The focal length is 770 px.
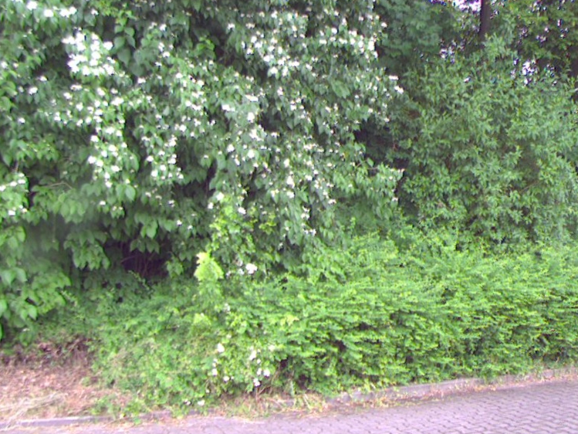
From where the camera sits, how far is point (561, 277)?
8.55 metres

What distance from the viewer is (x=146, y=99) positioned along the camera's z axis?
6.83 meters

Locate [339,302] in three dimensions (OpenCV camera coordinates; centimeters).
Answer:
(49, 78, 724)

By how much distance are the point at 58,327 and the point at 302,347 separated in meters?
2.27

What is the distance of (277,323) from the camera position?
6.85 meters

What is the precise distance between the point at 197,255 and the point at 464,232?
3.41 m

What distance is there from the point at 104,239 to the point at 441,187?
4.08 m

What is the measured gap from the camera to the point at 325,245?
311 inches

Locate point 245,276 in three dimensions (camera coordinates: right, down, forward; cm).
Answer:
(-41, 55, 727)

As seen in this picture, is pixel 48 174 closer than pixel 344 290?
Yes

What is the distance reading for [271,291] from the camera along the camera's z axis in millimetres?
7052

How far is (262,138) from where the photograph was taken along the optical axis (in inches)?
271

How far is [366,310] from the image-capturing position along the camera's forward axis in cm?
731

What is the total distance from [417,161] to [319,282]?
8.74ft

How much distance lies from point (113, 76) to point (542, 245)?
5.42m

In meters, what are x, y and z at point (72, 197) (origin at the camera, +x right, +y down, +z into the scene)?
(-1.87, -0.16, 6.65)

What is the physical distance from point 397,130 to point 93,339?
480 centimetres

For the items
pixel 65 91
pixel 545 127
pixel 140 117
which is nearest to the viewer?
pixel 65 91

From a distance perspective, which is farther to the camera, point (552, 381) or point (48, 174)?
point (552, 381)

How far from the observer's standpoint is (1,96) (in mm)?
6724

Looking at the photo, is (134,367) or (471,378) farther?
(471,378)

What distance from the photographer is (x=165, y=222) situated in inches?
274

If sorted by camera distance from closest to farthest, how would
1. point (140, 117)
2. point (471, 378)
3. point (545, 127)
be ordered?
1. point (140, 117)
2. point (471, 378)
3. point (545, 127)
